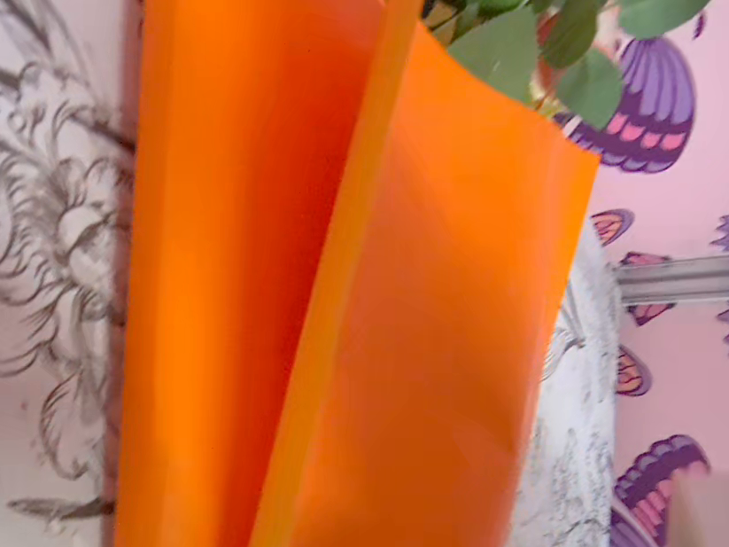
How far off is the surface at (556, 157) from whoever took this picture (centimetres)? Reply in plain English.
From the lens, the surface at (556, 157) is about 32.9 centimetres away.
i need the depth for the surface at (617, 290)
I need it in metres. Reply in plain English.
From the lens, the surface at (617, 290) is about 0.824 metres away.
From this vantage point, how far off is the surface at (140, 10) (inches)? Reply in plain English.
The surface at (140, 10) has a depth from the camera of 6.7 inches.
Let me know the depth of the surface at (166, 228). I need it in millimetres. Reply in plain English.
In camera coordinates, the surface at (166, 228) has a depth of 149 millimetres.
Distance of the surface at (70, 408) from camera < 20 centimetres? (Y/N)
Y
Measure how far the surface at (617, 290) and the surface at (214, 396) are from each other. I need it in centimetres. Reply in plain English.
The surface at (214, 396) lies at a distance from the surface at (617, 290) of about 74.1 centimetres.
